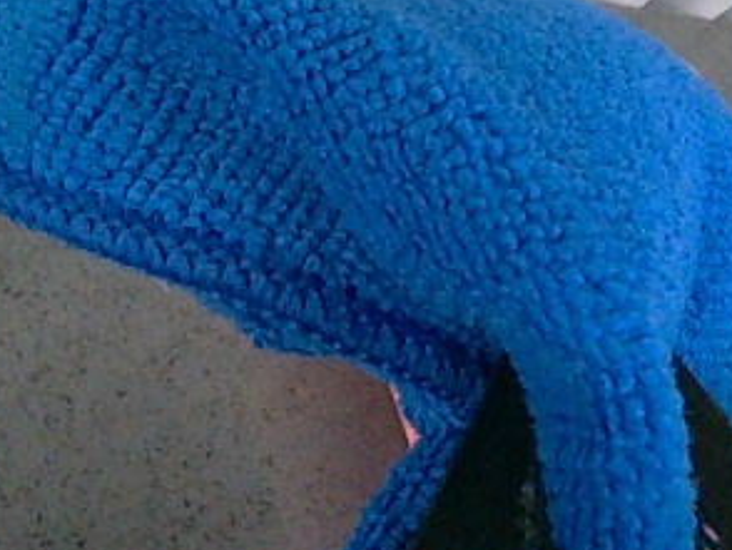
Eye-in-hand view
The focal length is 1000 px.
the spot at (725, 386) depth estimate: 0.11 meters
the spot at (725, 322) distance from viewpoint: 0.12 meters
est. distance the spot at (138, 377) to the spot at (725, 322): 0.34 meters
the spot at (349, 53) depth (from camera): 0.09 meters
